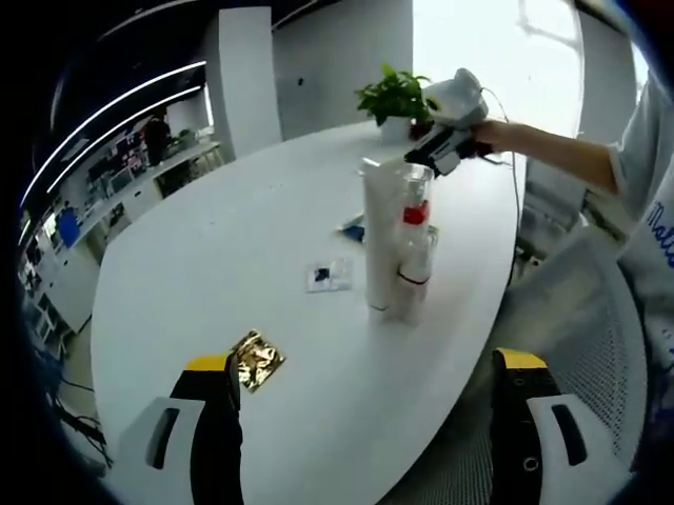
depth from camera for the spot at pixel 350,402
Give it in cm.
19.4 centimeters, roughly.

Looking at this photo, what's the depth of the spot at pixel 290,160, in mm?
Its depth is about 767 millimeters.

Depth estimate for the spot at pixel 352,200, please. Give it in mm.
The depth is 489 millimeters.

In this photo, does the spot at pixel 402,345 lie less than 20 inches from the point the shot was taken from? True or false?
true

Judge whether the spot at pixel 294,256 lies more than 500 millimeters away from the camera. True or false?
false

